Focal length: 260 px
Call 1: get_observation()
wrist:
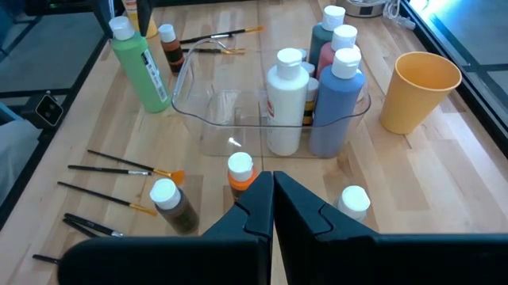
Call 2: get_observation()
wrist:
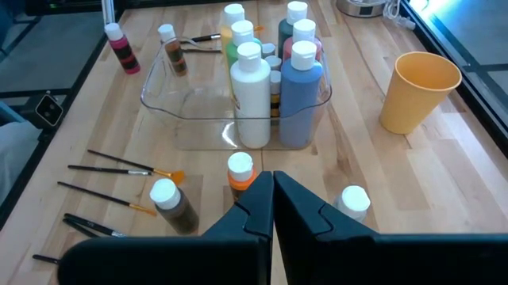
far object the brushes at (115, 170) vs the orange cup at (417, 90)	brushes
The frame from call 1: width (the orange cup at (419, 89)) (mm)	79
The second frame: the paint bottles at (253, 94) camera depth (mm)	311
